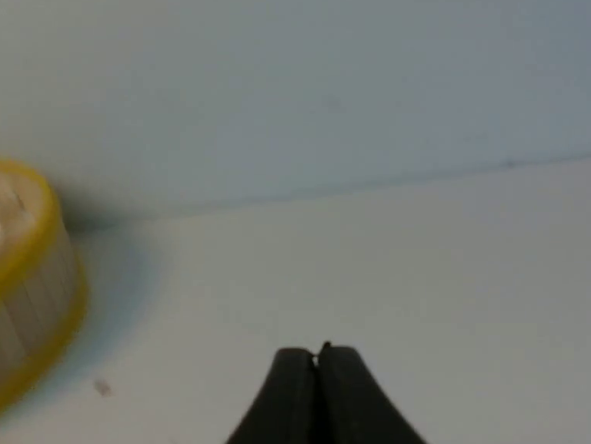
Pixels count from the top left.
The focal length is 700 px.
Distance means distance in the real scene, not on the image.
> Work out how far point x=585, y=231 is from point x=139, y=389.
12.7 in
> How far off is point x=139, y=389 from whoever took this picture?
16.6 in
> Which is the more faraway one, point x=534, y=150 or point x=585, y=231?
Point x=534, y=150
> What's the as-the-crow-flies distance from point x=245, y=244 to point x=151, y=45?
6.7 in
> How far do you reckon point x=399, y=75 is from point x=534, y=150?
5.4 in
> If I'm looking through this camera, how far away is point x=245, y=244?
21.7 in
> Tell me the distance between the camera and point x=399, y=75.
21.8 in
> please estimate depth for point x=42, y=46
21.3 in
